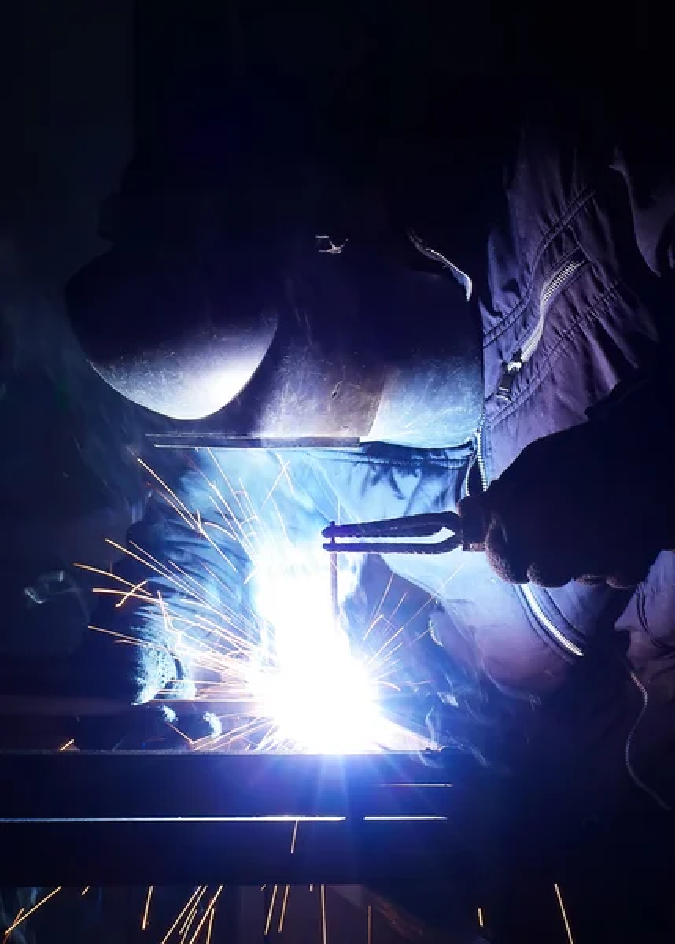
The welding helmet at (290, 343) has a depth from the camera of 24 inches.
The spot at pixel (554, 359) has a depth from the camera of 24 inches.
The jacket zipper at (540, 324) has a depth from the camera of 24 inches.
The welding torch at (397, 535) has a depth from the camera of 21 inches.
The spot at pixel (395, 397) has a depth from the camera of 26 inches.
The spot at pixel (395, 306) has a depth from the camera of 25 inches.
